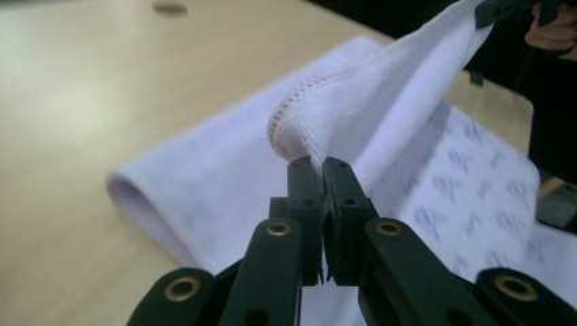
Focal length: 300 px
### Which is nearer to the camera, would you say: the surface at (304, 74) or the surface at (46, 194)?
the surface at (46, 194)

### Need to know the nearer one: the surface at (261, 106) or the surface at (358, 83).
the surface at (358, 83)

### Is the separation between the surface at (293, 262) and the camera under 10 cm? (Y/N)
Y

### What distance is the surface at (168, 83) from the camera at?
31 cm

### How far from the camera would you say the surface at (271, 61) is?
38 cm

